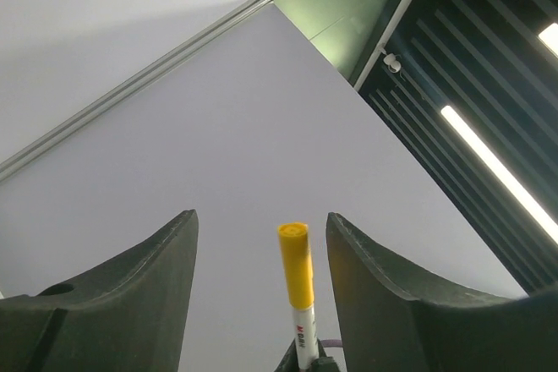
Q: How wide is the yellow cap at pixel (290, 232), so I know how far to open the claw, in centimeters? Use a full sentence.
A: The span of the yellow cap at pixel (290, 232) from edge to edge is 1.1 cm.
